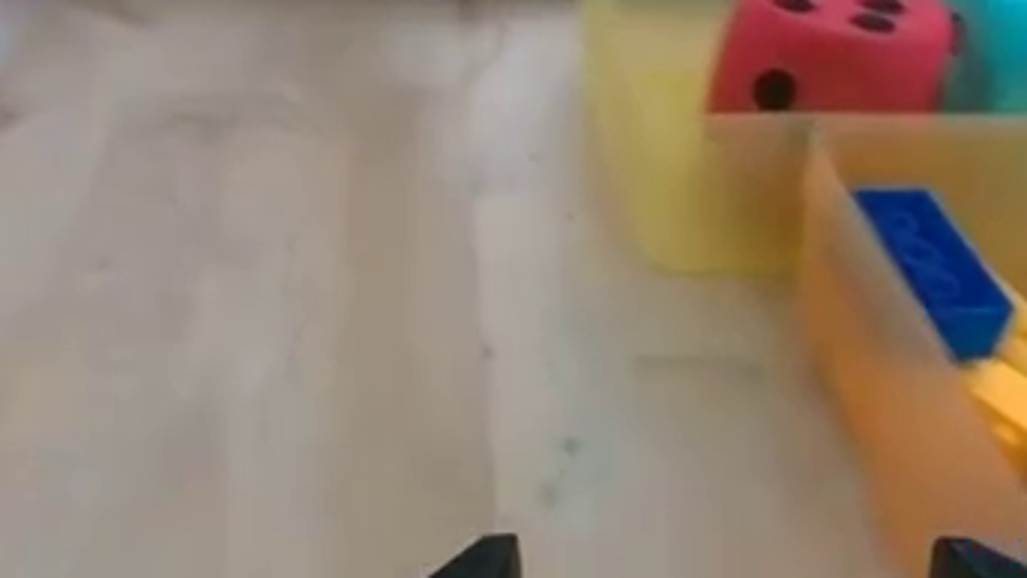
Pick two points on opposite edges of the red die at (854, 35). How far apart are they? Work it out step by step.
True size ≈ 8.3 cm
Edges: (723, 35), (956, 35)
Size in the image = 956 − 723 = 233 px
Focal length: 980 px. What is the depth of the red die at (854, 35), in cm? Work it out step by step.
Depth = focal length × true size / size in the image = 980 × 8.3 / 233 = 34.9 cm
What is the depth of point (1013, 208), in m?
0.343
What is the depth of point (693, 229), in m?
0.340
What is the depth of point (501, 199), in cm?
37.7
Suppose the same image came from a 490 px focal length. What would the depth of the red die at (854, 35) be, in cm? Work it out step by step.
Depth = focal length × true size / size in the image = 490 × 8.3 / 233 = 17.5 cm
